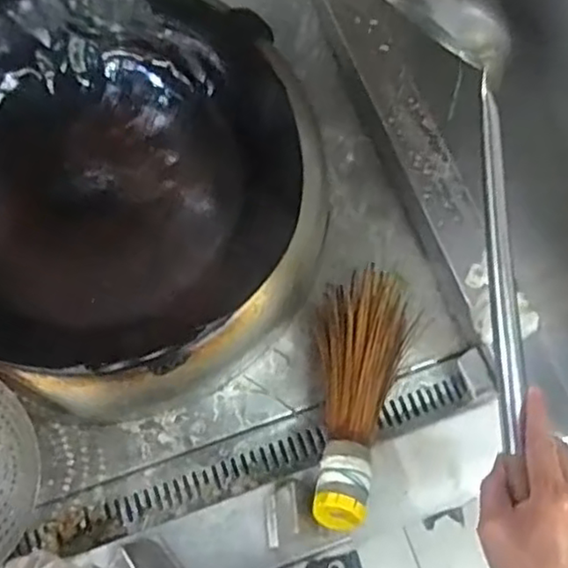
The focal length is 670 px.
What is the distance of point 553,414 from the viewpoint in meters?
0.742

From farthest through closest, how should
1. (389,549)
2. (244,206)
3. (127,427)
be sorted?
(389,549), (127,427), (244,206)

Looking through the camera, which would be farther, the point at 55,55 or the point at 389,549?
the point at 389,549

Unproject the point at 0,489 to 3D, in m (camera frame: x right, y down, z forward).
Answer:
(-0.309, 0.224, 0.717)

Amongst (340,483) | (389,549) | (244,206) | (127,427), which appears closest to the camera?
(340,483)

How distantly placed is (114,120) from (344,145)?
0.964 feet

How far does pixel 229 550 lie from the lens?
26.38 inches

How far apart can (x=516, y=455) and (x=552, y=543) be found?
0.074 m

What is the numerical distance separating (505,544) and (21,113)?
66.7 centimetres

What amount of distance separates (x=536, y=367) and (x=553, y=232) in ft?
0.501

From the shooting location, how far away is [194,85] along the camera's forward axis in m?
0.764

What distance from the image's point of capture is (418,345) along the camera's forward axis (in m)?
0.813

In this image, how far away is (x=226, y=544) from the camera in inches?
26.48

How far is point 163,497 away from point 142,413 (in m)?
0.099

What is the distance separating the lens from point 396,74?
86.6 cm

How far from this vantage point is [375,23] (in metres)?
0.894

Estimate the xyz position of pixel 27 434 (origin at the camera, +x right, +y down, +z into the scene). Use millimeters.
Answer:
(-268, 158, 692)

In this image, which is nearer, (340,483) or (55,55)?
(340,483)

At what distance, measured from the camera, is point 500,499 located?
479 millimetres

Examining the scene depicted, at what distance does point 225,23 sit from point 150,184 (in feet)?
0.644

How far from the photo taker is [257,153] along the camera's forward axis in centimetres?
72.7

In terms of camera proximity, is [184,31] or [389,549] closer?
[184,31]

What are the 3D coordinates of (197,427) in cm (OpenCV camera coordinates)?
(-10.3, 17.1, 78.4)
